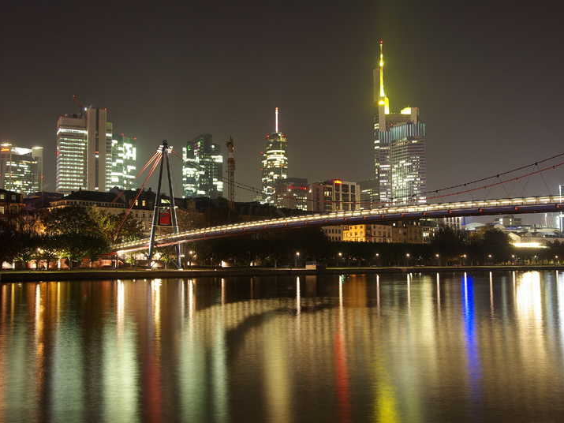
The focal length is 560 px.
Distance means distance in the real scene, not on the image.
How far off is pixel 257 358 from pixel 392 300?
69.0 ft

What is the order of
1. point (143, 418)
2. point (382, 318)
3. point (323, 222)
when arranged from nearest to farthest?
point (143, 418), point (382, 318), point (323, 222)

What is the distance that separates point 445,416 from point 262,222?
211 feet

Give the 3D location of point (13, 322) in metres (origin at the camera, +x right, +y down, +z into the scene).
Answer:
(-11.08, 4.58, 23.15)

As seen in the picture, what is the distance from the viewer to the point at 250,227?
2869 inches

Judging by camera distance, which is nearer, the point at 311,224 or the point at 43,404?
the point at 43,404

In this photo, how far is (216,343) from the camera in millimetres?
17366

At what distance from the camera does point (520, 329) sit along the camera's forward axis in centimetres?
2069

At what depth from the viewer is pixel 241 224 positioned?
240ft

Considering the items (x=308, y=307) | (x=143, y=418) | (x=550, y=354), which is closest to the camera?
(x=143, y=418)

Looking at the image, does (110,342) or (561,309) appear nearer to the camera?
(110,342)

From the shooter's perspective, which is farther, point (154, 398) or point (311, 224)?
point (311, 224)

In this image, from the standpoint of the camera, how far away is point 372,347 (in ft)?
54.0

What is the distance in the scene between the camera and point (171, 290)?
45003mm

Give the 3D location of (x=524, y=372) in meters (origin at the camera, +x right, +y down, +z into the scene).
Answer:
(5.71, 3.77, 13.03)

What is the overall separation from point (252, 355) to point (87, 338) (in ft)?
21.6

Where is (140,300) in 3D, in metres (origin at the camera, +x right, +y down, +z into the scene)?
(-8.74, 5.50, 34.63)

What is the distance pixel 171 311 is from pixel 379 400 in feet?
61.6

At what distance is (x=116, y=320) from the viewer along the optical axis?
937 inches

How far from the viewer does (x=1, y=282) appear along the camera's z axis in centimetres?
5294

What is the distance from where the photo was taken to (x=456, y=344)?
1705 centimetres

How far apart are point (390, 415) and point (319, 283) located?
149ft

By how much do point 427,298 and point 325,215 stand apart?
33.7 metres
